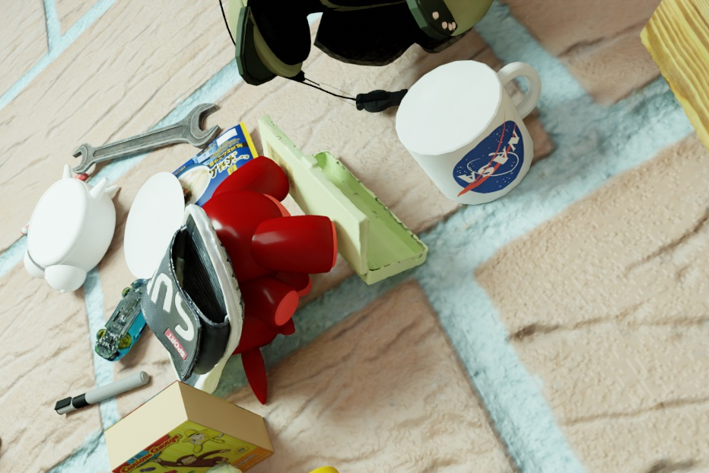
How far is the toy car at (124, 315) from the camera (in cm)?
82.4
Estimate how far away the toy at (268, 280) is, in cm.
67.3
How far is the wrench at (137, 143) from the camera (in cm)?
96.5
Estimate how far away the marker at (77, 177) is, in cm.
105.1
